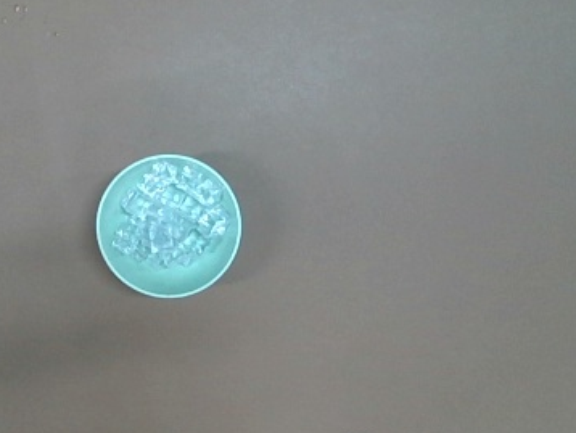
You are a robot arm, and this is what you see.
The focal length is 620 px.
Find the bowl. Give the pixel, then the depth in cm.
(118, 250), 57.6 cm
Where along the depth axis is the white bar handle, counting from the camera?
No white bar handle in this image.
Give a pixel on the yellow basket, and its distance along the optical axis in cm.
Not in this picture.
